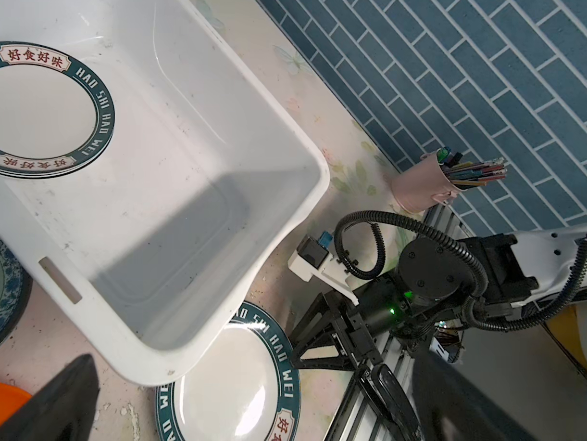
If the white plastic bin at (x=145, y=237) were slid sideways to the farther side edge of the photo, which edge would it reach, right or left? Right.
To drag the white plastic bin at (x=145, y=237) away from the centre of the photo, which way should it be pulled, left or right? Left.
